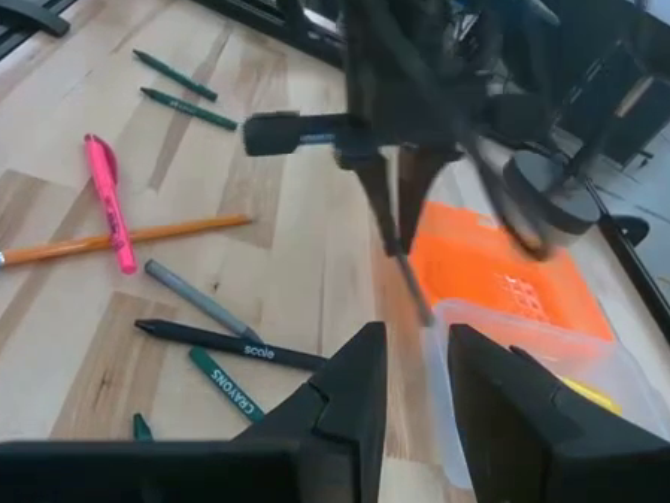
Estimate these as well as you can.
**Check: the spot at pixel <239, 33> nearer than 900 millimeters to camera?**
Yes

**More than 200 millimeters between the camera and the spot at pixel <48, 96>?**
Yes

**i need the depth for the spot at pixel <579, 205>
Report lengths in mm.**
658 millimeters

